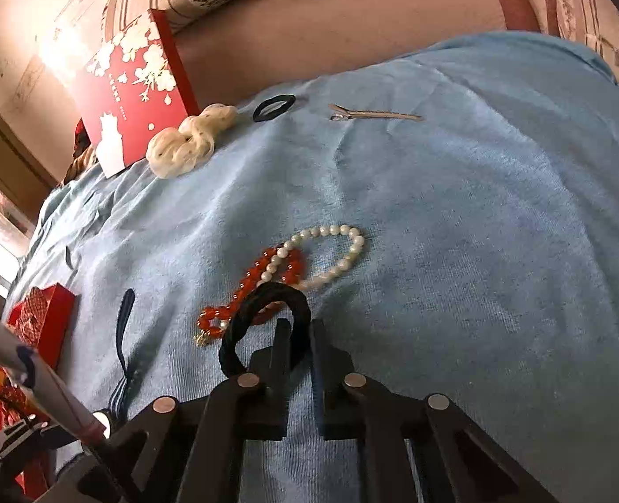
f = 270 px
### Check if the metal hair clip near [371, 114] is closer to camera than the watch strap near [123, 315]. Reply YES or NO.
NO

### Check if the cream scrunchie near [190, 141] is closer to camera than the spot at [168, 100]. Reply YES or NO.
YES

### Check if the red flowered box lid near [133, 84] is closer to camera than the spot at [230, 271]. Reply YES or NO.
NO

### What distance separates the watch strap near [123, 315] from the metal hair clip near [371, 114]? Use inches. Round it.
10

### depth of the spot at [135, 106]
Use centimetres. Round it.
32

